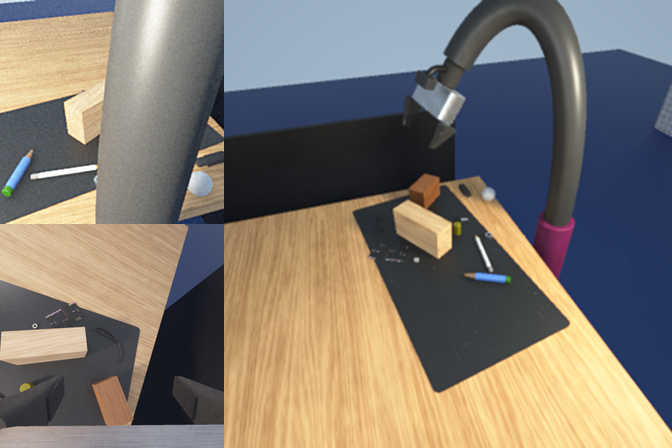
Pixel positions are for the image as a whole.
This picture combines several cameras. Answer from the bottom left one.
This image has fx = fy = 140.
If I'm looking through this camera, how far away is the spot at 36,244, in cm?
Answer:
The spot at 36,244 sits about 40.4 centimetres away.
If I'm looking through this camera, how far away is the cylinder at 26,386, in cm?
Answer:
The cylinder at 26,386 sits about 26.7 centimetres away.
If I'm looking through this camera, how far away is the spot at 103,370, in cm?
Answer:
The spot at 103,370 sits about 34.2 centimetres away.
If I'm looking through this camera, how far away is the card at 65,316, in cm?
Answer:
The card at 65,316 sits about 35.9 centimetres away.
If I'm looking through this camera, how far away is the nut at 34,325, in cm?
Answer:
The nut at 34,325 sits about 33.1 centimetres away.
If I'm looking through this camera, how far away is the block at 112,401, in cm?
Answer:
The block at 112,401 sits about 27.1 centimetres away.
